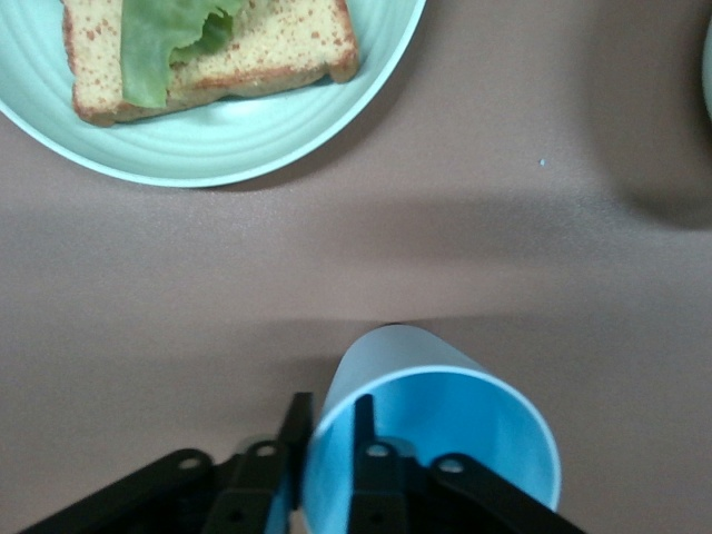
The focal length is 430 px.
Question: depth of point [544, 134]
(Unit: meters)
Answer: It's roughly 0.192 meters from the lens.

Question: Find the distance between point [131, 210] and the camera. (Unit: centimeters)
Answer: 20.0 centimeters from the camera.

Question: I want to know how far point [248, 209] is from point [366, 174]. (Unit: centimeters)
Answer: It comes to 5.7 centimeters.

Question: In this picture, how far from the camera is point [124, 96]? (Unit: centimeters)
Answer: 15.9 centimeters.

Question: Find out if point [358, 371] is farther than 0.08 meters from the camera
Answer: yes

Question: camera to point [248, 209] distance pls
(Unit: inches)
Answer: Point [248, 209] sits about 7.8 inches away.

